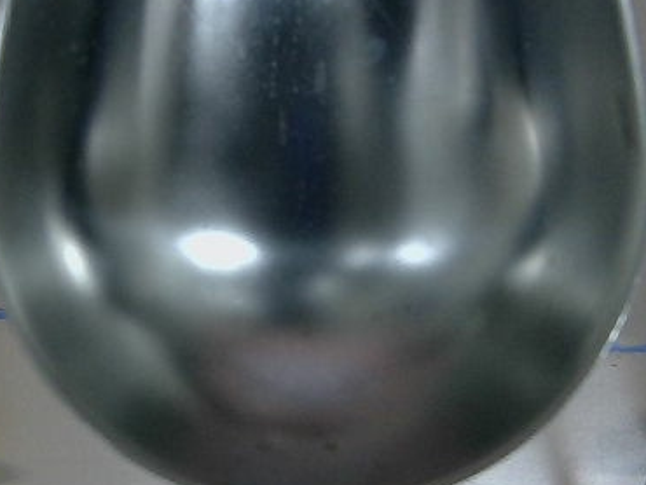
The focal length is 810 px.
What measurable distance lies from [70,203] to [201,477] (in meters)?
0.04

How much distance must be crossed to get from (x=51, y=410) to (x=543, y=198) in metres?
0.47

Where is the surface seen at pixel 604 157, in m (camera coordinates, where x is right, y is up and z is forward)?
(0.036, 0.011, 0.109)

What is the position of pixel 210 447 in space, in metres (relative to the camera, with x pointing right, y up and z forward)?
(-0.015, -0.027, 0.105)

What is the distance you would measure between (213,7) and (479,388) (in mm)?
58

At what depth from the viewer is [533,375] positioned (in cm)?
10.9

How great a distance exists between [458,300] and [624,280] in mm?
27

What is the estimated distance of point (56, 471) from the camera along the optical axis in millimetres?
599

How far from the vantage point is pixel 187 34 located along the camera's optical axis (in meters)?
0.10

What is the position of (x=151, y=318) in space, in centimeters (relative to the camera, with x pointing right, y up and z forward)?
(-2.2, -1.0, 10.1)

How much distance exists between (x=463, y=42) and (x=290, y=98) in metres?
0.02

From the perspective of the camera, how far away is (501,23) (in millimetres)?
104

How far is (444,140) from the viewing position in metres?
0.10

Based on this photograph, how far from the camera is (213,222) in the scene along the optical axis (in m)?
0.10

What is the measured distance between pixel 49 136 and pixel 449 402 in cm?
6.1

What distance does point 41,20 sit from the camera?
0.332 ft

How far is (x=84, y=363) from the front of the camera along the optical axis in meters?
0.11

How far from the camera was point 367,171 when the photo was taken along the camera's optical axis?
9.8 cm
